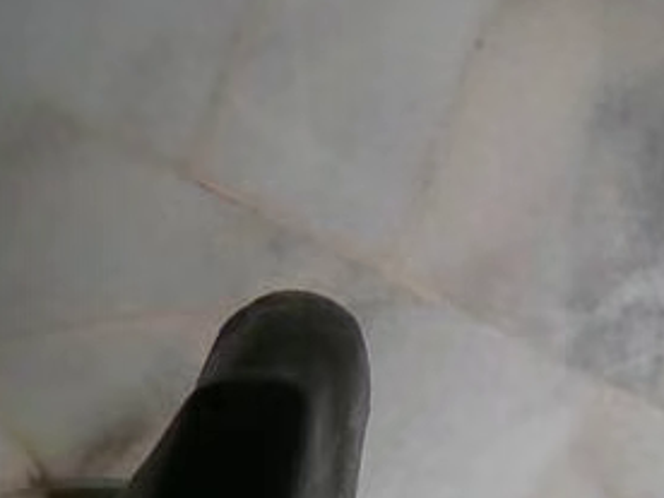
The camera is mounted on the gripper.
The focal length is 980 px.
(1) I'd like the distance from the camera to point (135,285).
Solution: Point (135,285) sits about 63.5 centimeters away.
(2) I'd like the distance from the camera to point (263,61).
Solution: Point (263,61) sits about 64.5 centimeters away.
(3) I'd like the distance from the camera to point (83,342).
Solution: Point (83,342) sits about 63.2 centimeters away.
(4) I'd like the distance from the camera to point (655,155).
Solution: Point (655,155) sits about 64.0 centimeters away.
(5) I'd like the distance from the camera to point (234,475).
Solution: Point (234,475) sits about 6.7 centimeters away.
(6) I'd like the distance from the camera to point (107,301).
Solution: Point (107,301) sits about 63.4 centimeters away.
